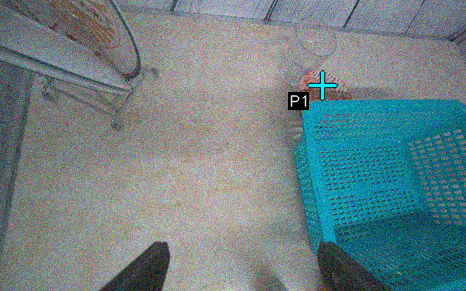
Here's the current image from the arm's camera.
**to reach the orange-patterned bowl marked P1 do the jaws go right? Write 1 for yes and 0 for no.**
1

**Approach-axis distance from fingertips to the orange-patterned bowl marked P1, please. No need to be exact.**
29 cm.

